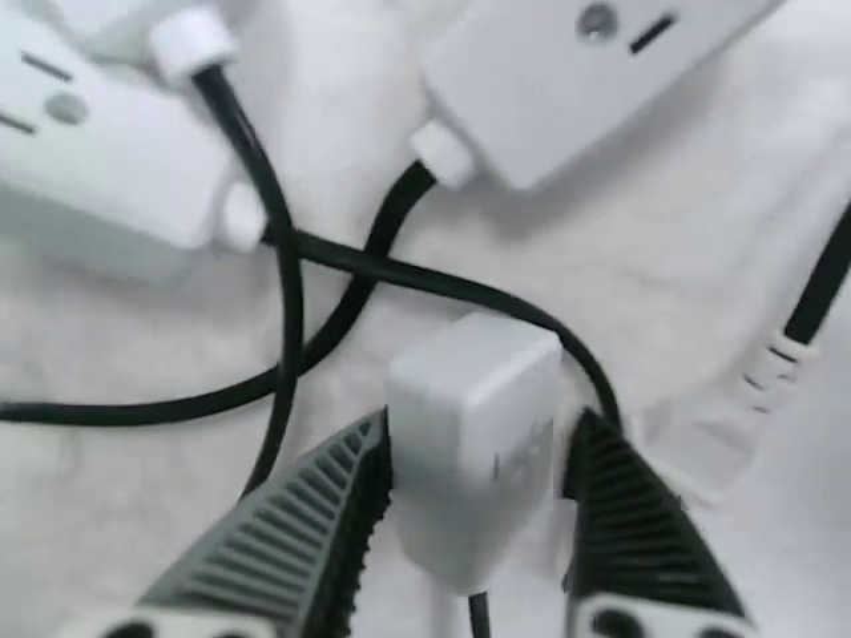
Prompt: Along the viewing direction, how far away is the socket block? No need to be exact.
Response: Its depth is about 10cm.

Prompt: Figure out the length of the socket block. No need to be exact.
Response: Approximately 6cm.

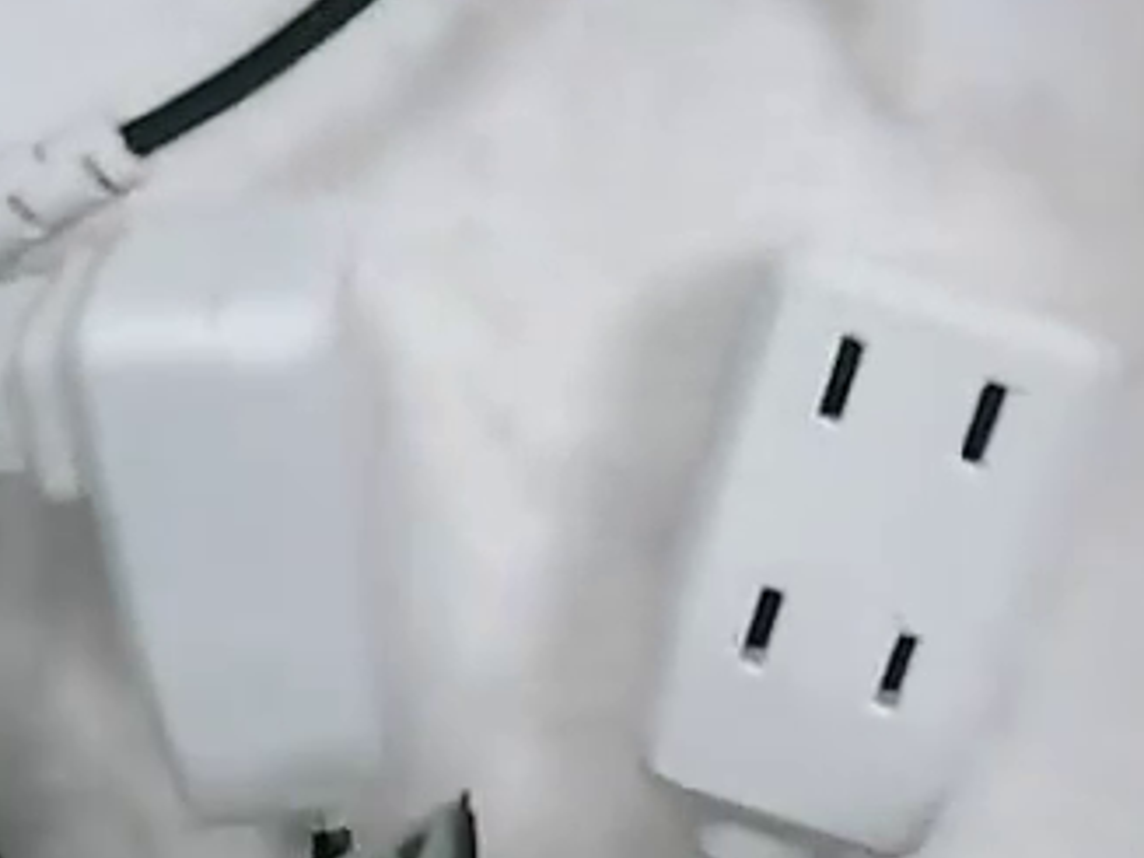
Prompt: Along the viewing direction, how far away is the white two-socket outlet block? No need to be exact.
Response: Its depth is about 14cm.

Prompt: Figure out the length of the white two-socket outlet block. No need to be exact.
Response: Approximately 5cm.

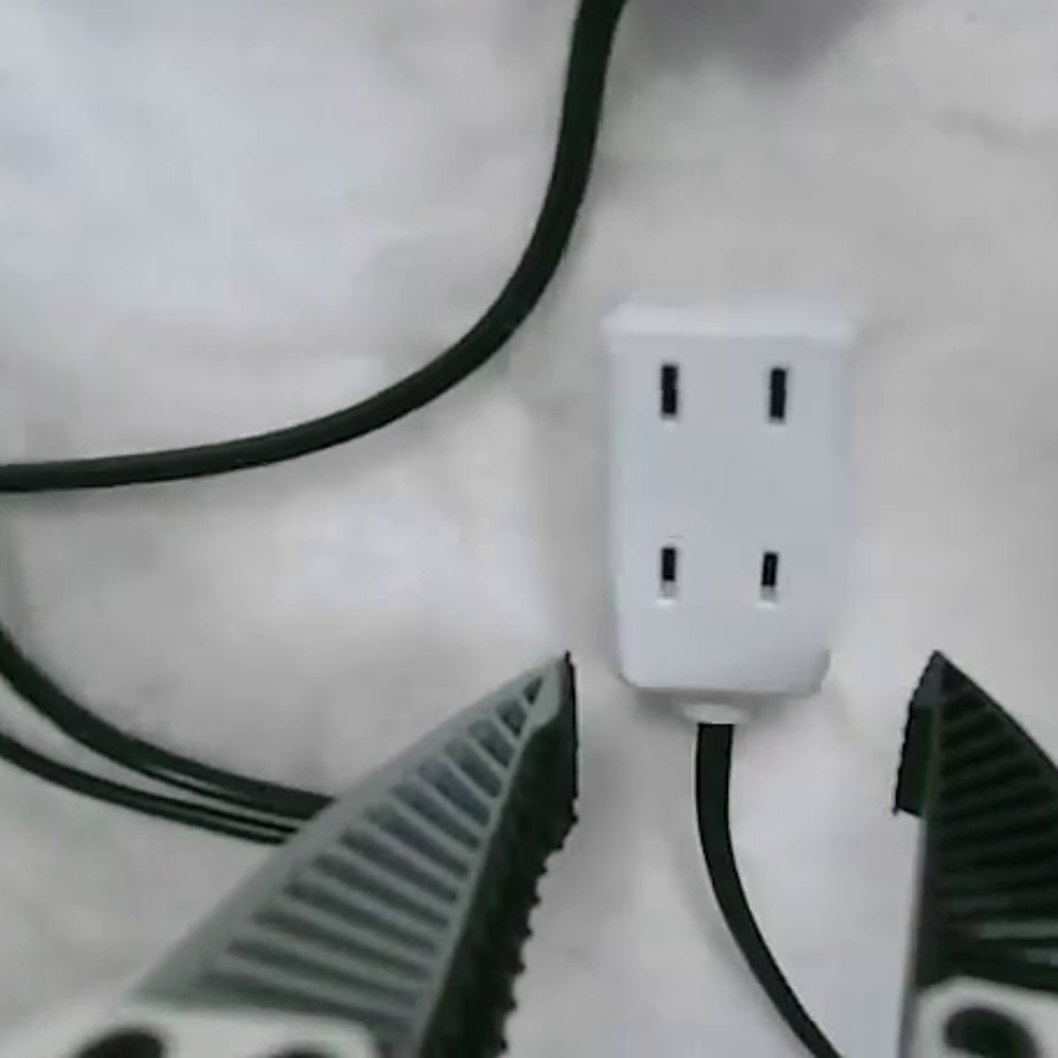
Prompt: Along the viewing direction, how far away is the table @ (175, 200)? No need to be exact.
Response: Its depth is about 14cm.

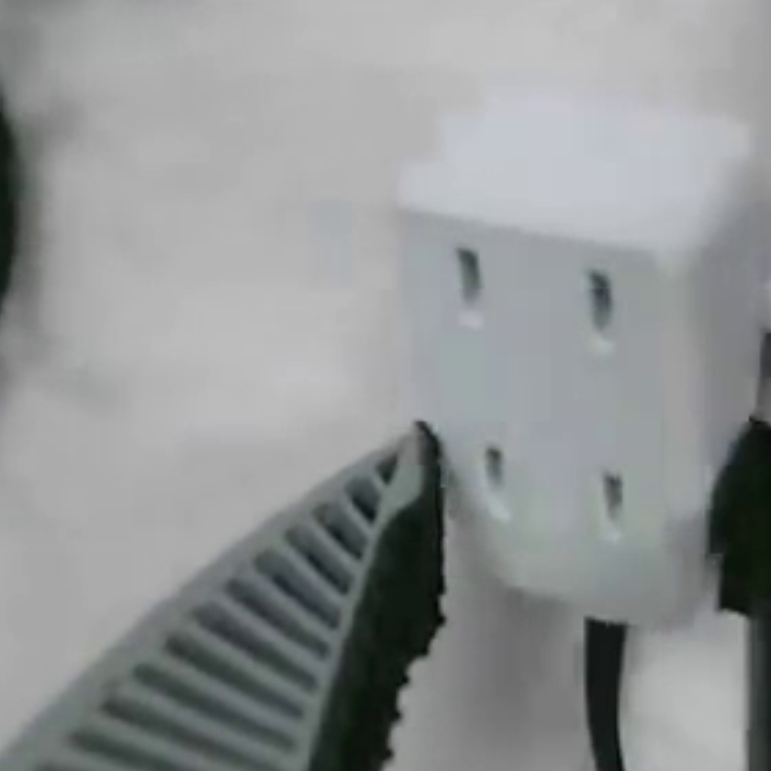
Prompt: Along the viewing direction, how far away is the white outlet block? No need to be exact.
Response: Its depth is about 11cm.

